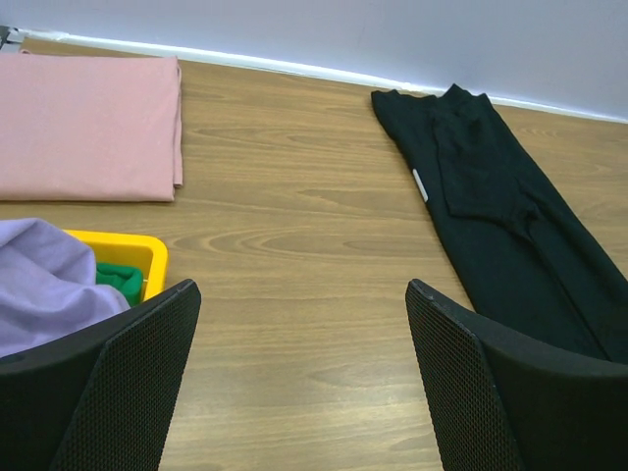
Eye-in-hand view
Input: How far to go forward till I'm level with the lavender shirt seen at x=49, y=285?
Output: 0.047m.
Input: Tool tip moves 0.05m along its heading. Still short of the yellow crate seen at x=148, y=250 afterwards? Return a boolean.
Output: True
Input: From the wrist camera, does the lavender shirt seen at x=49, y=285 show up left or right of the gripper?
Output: Left.
